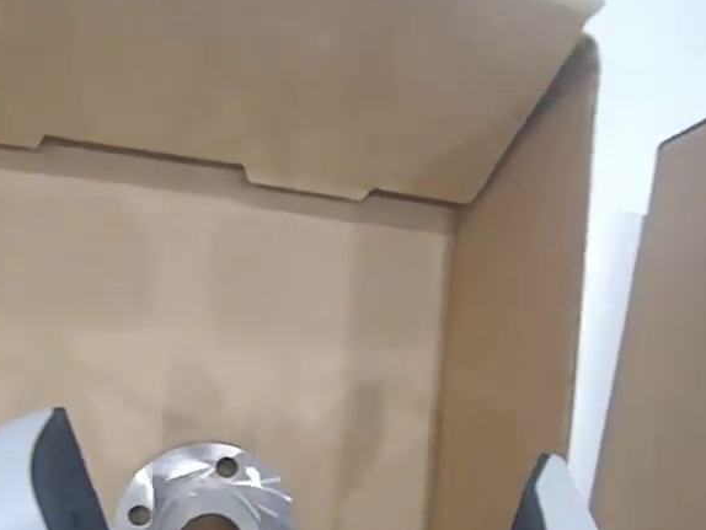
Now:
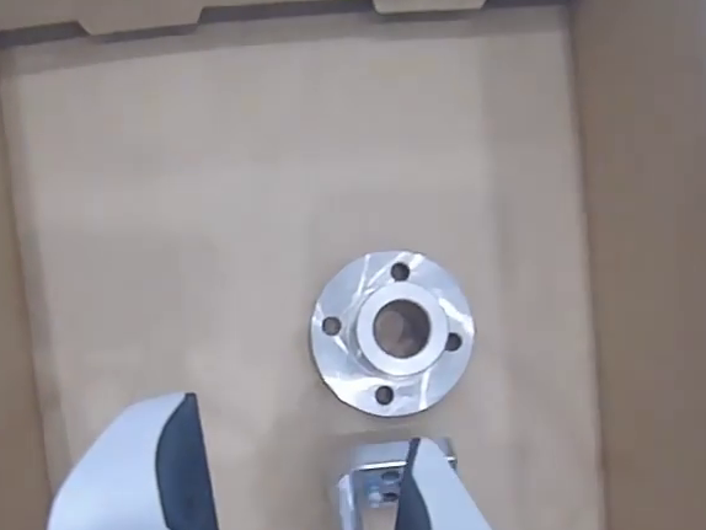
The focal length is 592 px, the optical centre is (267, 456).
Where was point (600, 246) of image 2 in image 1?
[445, 461]
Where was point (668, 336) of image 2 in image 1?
out of view
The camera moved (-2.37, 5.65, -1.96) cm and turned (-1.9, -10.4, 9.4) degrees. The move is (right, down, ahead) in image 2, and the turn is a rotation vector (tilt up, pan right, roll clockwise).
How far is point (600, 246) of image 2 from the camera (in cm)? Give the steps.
Match in image 1: (445, 461)
Lens distortion: too large to triangulate
Depth ~ 20.3 cm
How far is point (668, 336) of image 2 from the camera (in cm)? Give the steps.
Match in image 1: out of view, so can't triangulate
Depth ~ 18.4 cm
